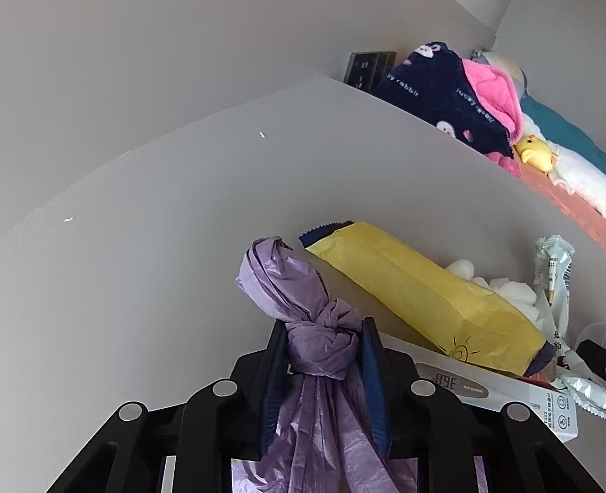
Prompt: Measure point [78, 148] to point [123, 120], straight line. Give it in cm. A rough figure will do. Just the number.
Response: 4

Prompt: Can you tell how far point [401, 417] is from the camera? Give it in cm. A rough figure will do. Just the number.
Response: 7

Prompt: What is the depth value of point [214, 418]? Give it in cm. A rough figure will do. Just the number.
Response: 7

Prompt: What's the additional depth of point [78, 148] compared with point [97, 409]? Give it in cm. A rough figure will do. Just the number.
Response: 7

